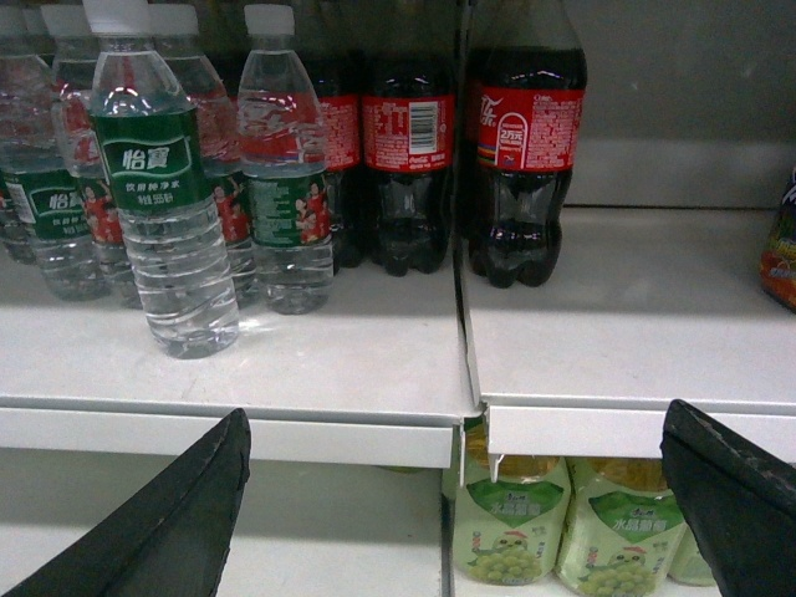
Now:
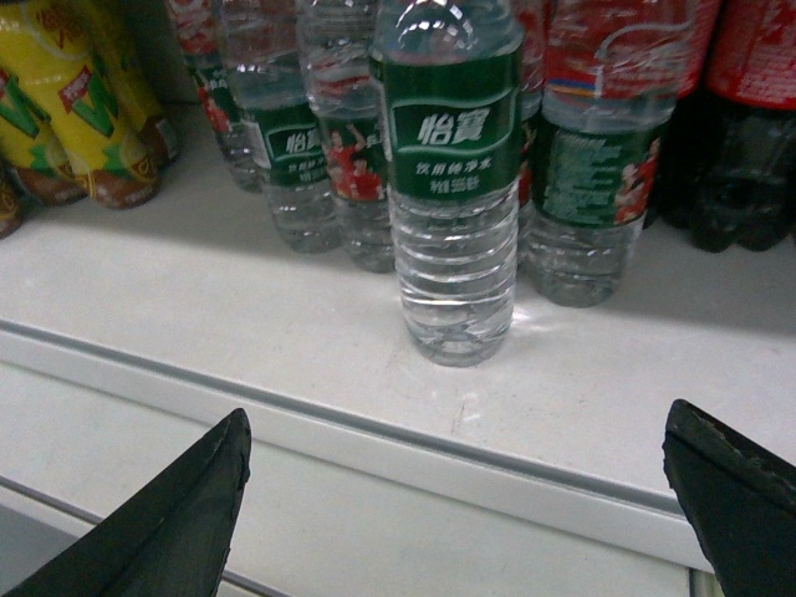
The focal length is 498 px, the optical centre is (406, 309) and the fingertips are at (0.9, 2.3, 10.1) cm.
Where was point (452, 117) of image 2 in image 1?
[143, 151]
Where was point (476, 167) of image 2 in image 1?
[169, 186]
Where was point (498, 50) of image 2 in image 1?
[171, 112]
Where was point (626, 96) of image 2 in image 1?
[283, 153]
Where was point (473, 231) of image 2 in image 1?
[177, 235]
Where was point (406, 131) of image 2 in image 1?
[114, 161]
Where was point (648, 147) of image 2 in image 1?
[310, 188]
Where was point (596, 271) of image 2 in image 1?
[300, 281]
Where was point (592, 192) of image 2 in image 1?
[279, 219]
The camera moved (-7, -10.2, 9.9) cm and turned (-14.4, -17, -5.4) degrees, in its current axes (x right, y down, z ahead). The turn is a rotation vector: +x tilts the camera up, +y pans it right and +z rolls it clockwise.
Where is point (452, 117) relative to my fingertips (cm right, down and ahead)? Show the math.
In image 1: (143, 151)
Lens distortion: small
Corrected for the turn = (143, 151) rotated by (14.4, 17, 5.4) degrees = (313, 5)
Shift in x = 313 - 452 = -139 px
Pixels from centre = 313 - 406 = -93 px
Depth = (focal length * move right - pixels from centre * move ahead) / shift = (498 * (-7) - (-93) * 9.9) / (-139) = (-3486 - (-920.7)) / (-139) = -2565.3 / (-139) = 18.5 cm
Right of the camera = (x - centre x) * depth / focal length = (452 - 406) * 18.5 / 498 = 1.7 cm
Down from the camera = (y - centre y) * depth / focal length = (117 - 309) * 18.5 / 498 = -7.1 cm
From the fingertips = (right, down, depth) - fingertips = (1.7, -7.1, 18.5) - (0.9, 2.3, 10.1) = (0.8, -9.4, 8.4) cm
Would closing now pinch that exact spot? no
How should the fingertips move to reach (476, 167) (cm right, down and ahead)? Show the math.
In image 1: (169, 186)
Lens distortion: small
Corrected for the turn = (169, 186) rotated by (14.4, 17, 5.4) degrees = (336, 43)
Shift in x = 336 - 476 = -140 px
Pixels from centre = 336 - 406 = -70 px
Depth = (focal length * move right - pixels from centre * move ahead) / shift = (498 * (-7) - (-70) * 9.9) / (-140) = (-3486 - (-693)) / (-140) = -2793 / (-140) = 19.9 cm
Right of the camera = (x - centre x) * depth / focal length = (476 - 406) * 19.9 / 498 = 2.8 cm
Down from the camera = (y - centre y) * depth / focal length = (167 - 309) * 19.9 / 498 = -5.7 cm
From the fingertips = (right, down, depth) - fingertips = (2.8, -5.7, 19.9) - (0.9, 2.3, 10.1) = (1.9, -8.0, 9.8) cm
Would closing now pinch that exact spot? no
